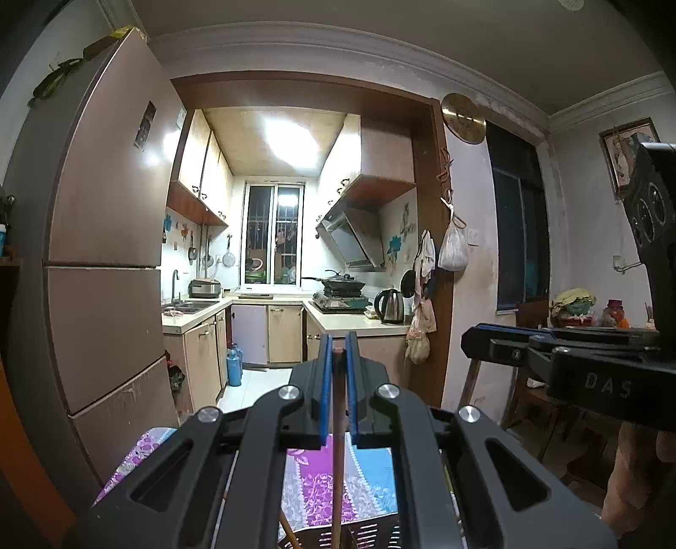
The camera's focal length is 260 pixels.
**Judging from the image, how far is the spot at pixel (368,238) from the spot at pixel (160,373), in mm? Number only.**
1710

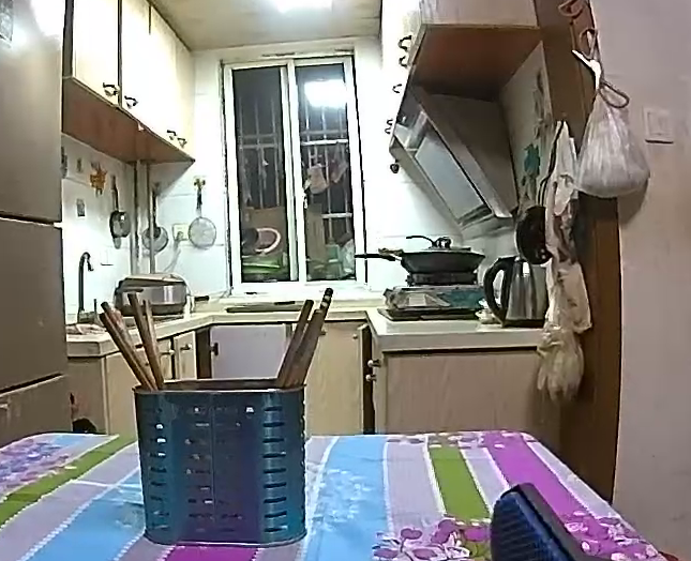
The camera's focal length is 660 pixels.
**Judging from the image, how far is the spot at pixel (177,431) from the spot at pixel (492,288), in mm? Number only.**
1535

